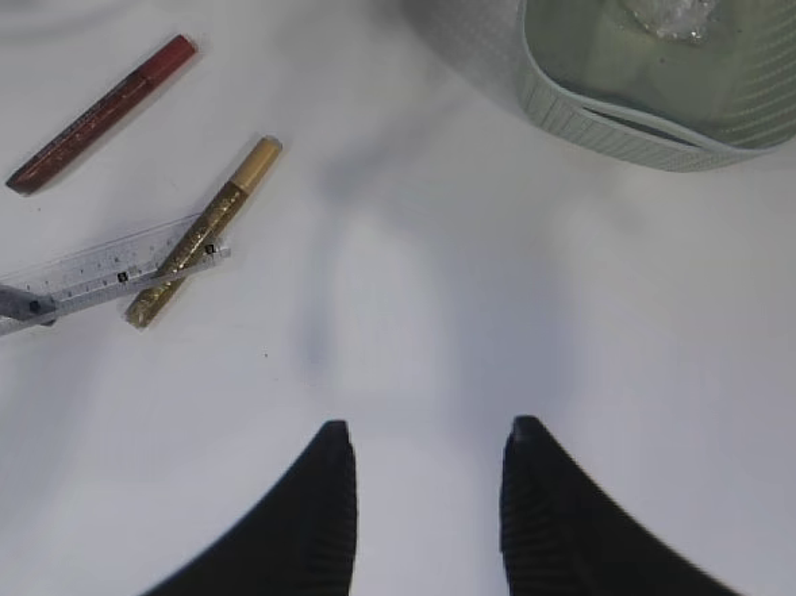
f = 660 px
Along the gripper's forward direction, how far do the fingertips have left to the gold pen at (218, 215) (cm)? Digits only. 26.9
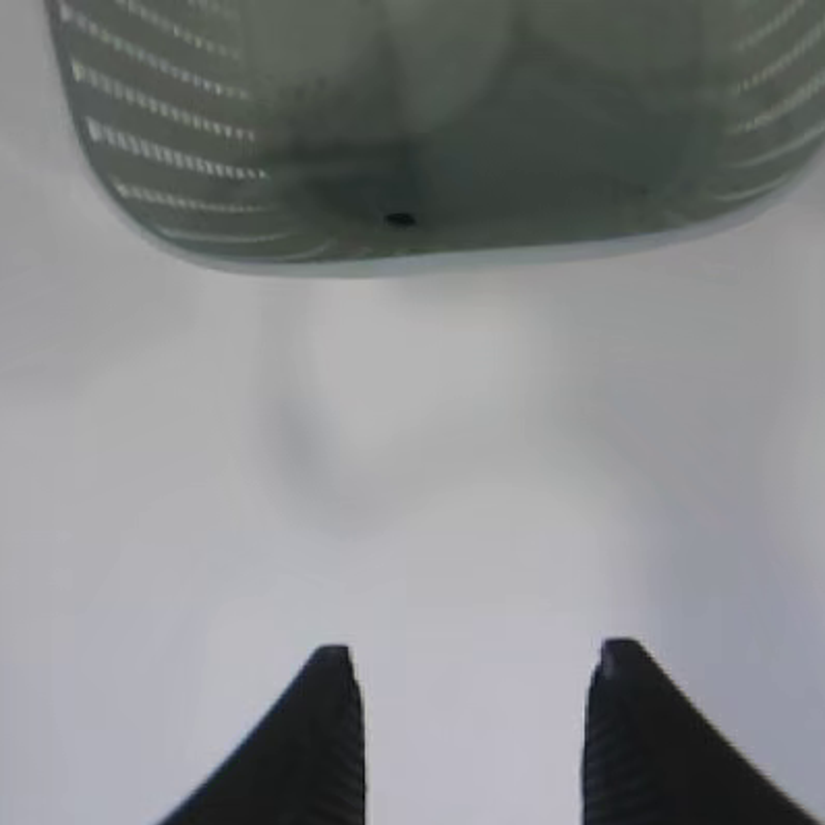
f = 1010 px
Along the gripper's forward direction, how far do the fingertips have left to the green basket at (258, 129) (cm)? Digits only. 18.5
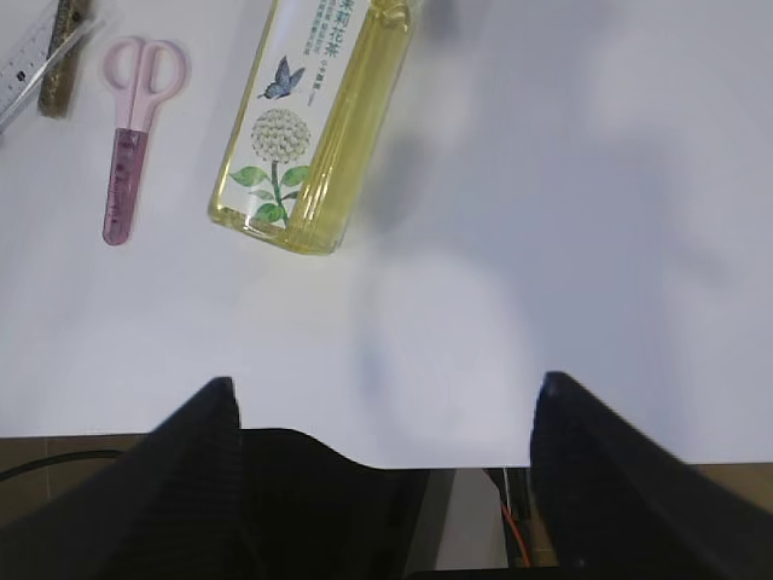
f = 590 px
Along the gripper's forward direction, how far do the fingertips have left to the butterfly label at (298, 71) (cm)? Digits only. 18.5
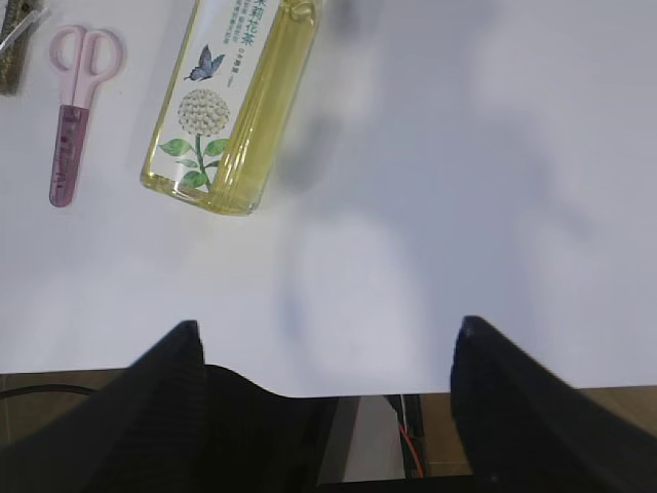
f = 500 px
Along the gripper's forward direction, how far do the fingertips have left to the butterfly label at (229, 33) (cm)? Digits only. 18.8
